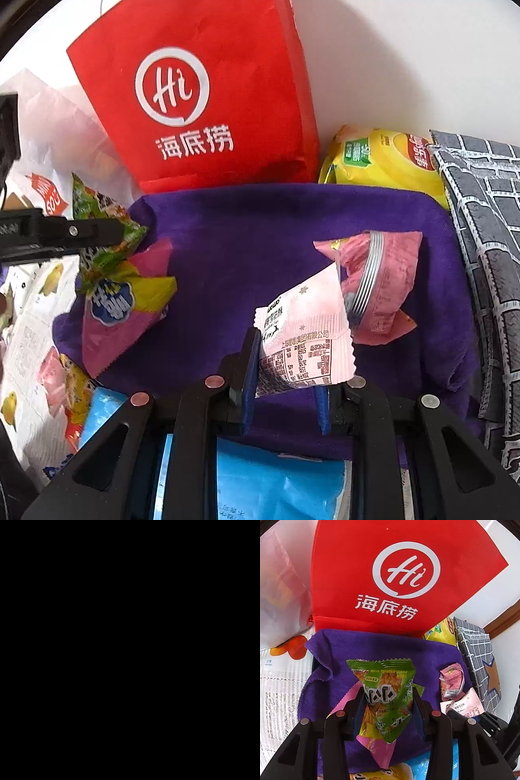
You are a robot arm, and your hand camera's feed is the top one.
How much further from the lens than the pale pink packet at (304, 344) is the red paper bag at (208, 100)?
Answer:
10.2 centimetres.
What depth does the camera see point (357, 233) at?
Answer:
19.9 centimetres.
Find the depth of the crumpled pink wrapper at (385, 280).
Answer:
12.7 centimetres.
